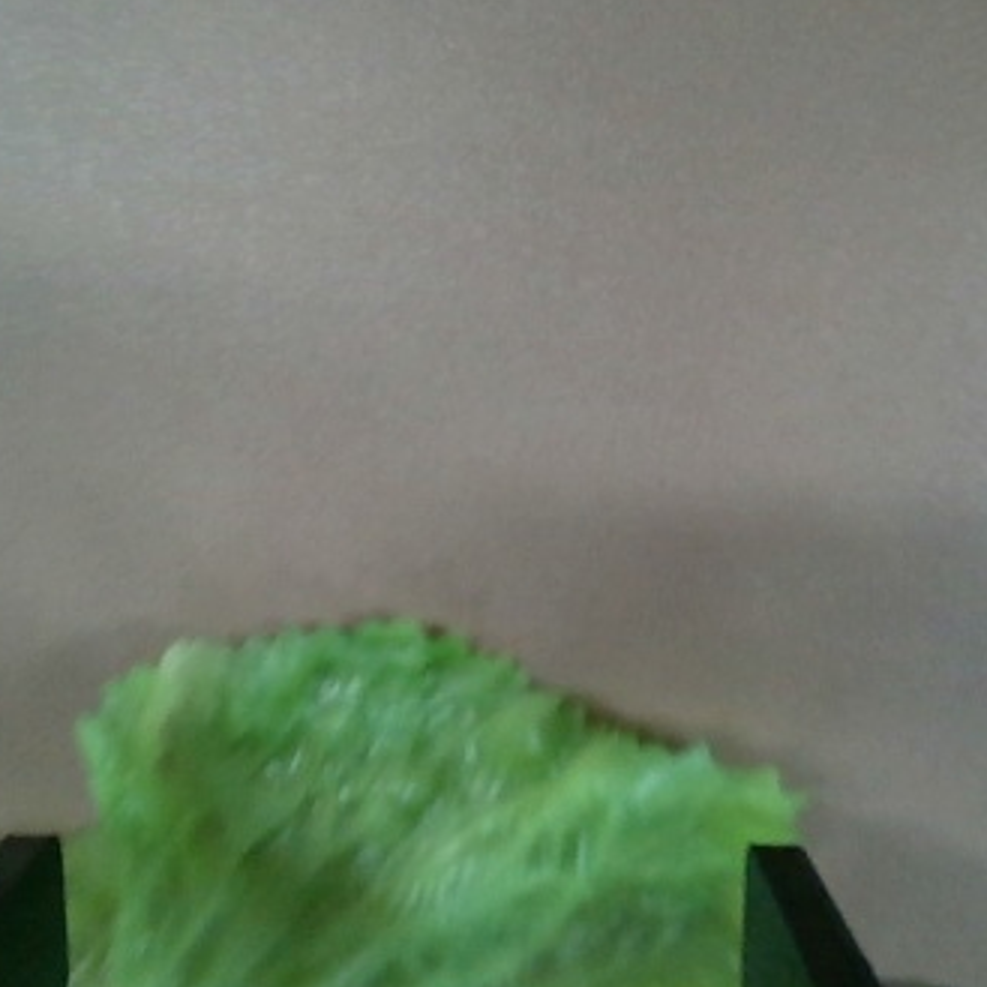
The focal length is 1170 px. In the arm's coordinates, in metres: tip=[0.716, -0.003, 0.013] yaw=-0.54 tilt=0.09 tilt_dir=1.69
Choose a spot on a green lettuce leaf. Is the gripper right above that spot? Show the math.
Green lettuce leaf: at (406, 910)
Going straight down, the gripper lands at: (414, 871)
Error right in the image ~ -0.001 m
Error up in the image ~ -0.005 m
Image right, in the arm's axes = (cos(yaw), sin(yaw)) = (cos(-0.54), sin(-0.54)) = (0.858, -0.514)
Image up, in the arm's axes = (-sin(yaw), cos(yaw)) = (0.514, 0.858)
Move = error right * image right + error up * image up = -0.001 * (0.858, -0.514) + (-0.005) * (0.514, 0.858) = (-0.003, -0.004) m
Target = tip + move = (0.716, -0.003) + (-0.003, -0.004) = (0.713, -0.007) m
Distance to move = sqrt((-0.003)**2 + (-0.004)**2) = 0.005 m
Lined up (within 0.02 m)? 0.005 < 0.02, so yes
